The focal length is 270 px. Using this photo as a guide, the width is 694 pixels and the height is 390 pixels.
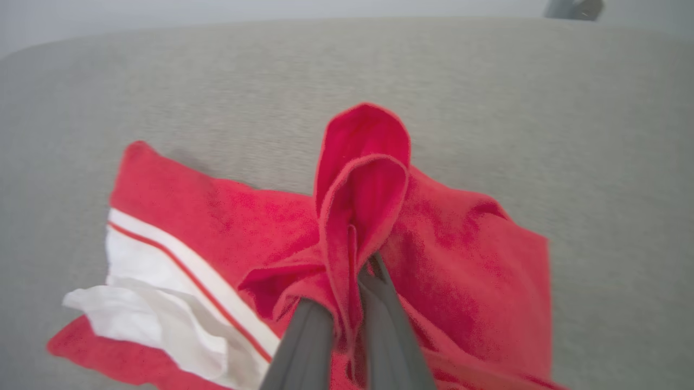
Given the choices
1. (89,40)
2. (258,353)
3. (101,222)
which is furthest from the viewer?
(89,40)

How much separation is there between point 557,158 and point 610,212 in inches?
1.78

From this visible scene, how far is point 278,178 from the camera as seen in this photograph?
0.677 feet

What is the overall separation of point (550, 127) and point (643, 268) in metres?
0.11

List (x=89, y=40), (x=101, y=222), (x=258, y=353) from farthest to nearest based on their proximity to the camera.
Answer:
(x=89, y=40), (x=101, y=222), (x=258, y=353)

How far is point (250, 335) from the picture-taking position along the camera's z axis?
0.15 metres

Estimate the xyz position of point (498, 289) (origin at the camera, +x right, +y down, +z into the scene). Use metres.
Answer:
(0.083, 0.051, 0.143)

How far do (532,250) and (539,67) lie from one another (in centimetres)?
16.3

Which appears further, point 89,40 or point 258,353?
point 89,40

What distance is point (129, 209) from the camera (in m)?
0.18

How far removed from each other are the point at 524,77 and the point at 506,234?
143 mm

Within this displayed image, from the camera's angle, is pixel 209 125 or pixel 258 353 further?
pixel 209 125

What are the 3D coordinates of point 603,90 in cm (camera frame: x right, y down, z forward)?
(20.3, -8.2, 20.1)

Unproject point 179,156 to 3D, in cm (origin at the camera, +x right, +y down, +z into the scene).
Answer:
(-14.3, -3.3, 22.9)

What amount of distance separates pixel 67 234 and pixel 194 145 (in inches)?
5.11

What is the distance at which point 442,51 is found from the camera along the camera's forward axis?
0.793 feet

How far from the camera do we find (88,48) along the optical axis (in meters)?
0.34

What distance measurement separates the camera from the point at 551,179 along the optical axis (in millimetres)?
175

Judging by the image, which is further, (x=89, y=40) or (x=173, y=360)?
(x=89, y=40)

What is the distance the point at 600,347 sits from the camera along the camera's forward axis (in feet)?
0.45

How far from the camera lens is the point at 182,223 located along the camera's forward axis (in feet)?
0.57

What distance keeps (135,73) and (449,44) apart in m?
0.34

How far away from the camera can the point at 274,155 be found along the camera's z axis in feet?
0.71
